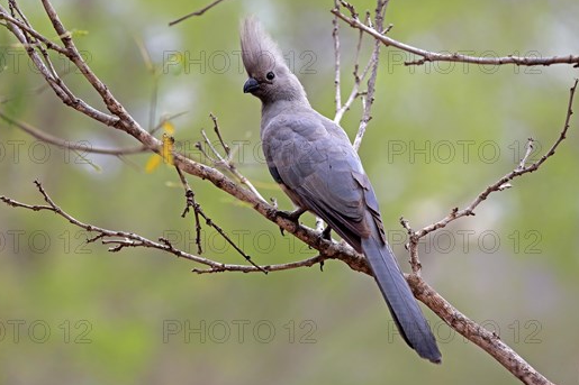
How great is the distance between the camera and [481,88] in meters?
15.7

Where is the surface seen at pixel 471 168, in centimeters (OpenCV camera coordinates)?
(172, -22, 1563)

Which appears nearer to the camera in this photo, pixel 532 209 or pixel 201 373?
pixel 532 209

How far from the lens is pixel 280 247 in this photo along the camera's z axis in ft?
48.2

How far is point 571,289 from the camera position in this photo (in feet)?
54.9

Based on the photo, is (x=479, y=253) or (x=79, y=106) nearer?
(x=79, y=106)

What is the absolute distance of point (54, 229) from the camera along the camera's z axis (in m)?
16.7

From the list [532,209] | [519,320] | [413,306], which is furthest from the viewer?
[519,320]

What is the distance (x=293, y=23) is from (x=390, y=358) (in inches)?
143

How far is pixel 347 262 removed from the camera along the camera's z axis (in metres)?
7.92

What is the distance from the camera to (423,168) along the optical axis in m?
15.3

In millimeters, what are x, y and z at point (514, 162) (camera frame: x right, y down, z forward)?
(2059, -278, 15184)

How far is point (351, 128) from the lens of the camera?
15378mm

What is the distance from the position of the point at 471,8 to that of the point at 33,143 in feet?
15.4

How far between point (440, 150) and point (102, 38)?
400cm

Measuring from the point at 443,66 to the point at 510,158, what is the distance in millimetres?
1056

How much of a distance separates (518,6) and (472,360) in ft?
12.8

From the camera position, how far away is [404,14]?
1575 centimetres

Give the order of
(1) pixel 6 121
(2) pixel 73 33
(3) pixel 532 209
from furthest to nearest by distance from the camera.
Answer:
(3) pixel 532 209 → (2) pixel 73 33 → (1) pixel 6 121

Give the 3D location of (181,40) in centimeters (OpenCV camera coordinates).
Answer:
(-106, -148, 1619)

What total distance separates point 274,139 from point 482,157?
592cm

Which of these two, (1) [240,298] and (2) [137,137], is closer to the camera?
(2) [137,137]

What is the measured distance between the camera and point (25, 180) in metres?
17.0
